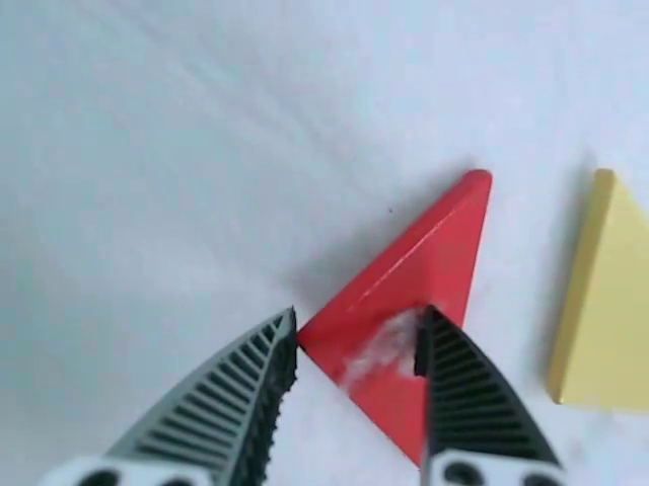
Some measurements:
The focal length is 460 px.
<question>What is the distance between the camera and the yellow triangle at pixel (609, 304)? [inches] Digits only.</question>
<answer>4.5</answer>
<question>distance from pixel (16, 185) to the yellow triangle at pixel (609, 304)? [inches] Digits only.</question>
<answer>5.8</answer>
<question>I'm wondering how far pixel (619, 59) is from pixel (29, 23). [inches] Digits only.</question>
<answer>5.2</answer>
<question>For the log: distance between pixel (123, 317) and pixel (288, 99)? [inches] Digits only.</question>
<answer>2.8</answer>
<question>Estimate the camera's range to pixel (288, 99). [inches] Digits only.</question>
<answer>4.2</answer>
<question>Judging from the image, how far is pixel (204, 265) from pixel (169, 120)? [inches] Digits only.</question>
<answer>1.4</answer>
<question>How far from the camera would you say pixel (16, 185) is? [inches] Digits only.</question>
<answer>4.4</answer>
